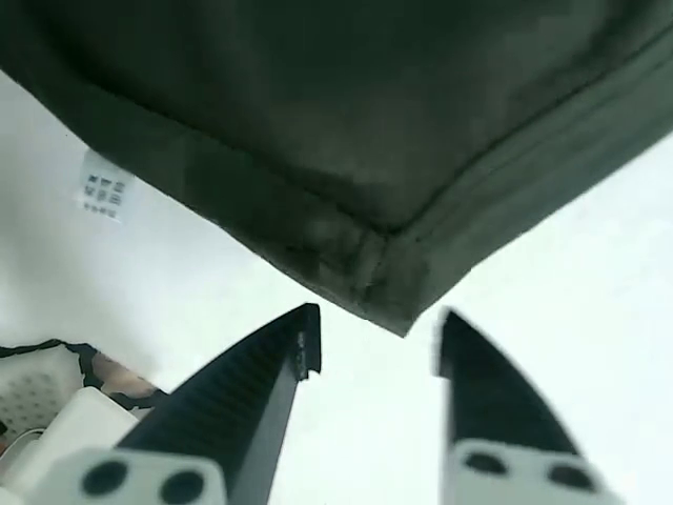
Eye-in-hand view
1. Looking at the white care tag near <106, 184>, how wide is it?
1.8 cm.
